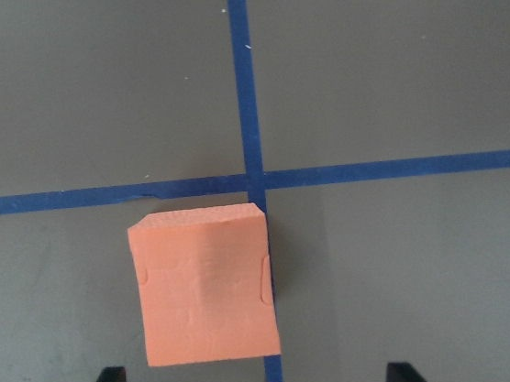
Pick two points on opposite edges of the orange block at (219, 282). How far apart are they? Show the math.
True span ≈ 5.6 cm
Edges: (139, 292), (269, 277)
Span in the image = √((269 − 139)² + (292 − 277)²) = 131 px
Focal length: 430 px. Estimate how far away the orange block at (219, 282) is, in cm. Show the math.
Depth = focal length × true span / span in the image = 430 × 5.6 / 131 = 18.4 cm
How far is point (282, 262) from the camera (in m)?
0.240
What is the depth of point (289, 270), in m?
0.240
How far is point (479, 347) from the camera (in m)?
0.247
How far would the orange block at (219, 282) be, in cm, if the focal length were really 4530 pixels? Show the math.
Depth = focal length × true span / span in the image = 4530 × 5.6 / 131 = 193.6 cm
